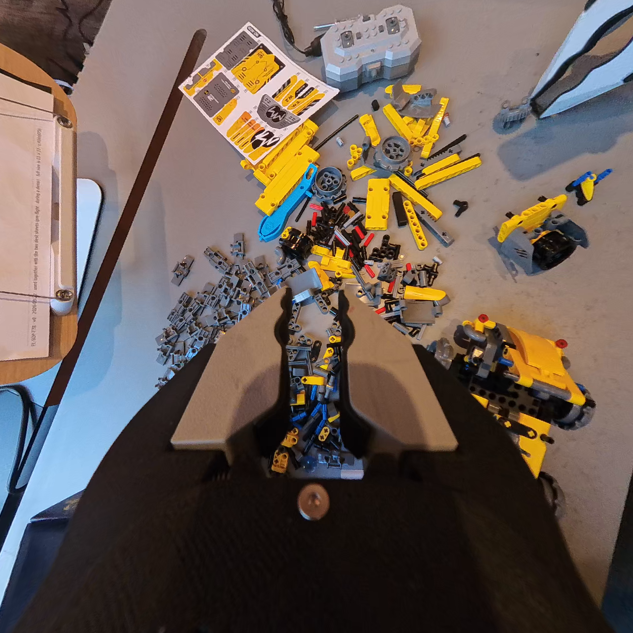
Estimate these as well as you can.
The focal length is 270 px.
**Question:** Please tell me the depth of the part-built yellow vehicle located at (513,376) as seen from the camera. Use millimetres. A rough figure will do. Write numbers in words.
**Answer:** one hundred eighty-four millimetres

**Question:** In terms of distance to the camera, which is greater: the wheel sub-assembly located at (537,239) or the sticker sheet located at (256,92)?
**Answer:** the sticker sheet

**Question:** How far from the grey battery box located at (370,44) is the spot at pixel (580,265)? Use millimetres. A rough figure will do. Write numbers in words.
**Answer:** three hundred thirteen millimetres

**Question:** If I'm looking through this camera, how far away is the gear located at (512,114)? Use millimetres. A rough figure will do. Write numbers in words.
**Answer:** two hundred sixty-eight millimetres

**Question:** What distance separates the spot at pixel (122,178) from the camera? Use millimetres. A rough figure will do. Write numbers in words.
**Answer:** three hundred fifty-four millimetres

**Question:** How far does the sticker sheet located at (256,92) sit from the spot at pixel (25,33)? Use millimetres. A rough figure will do. Write numbers in words.
**Answer:** two thousand one hundred forty-one millimetres

**Question:** Along the viewing direction, how far away is the spot at pixel (546,383)? Use millimetres. A rough figure will do. Write numbers in words.
**Answer:** one hundred eighty-two millimetres

